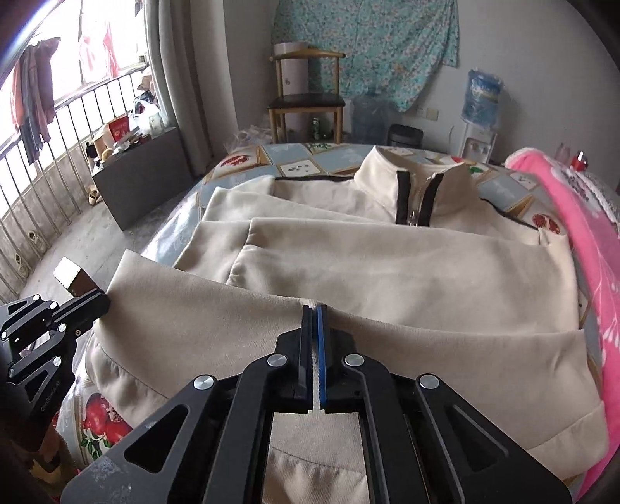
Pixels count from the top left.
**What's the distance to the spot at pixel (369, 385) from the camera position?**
0.066 meters

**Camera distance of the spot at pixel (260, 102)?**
1.415 meters

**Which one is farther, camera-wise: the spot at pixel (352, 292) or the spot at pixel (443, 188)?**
the spot at pixel (443, 188)

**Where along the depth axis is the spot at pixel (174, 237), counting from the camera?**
0.283 meters

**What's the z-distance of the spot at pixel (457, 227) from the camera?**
0.255 meters

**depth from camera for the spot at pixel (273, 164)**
0.407 meters

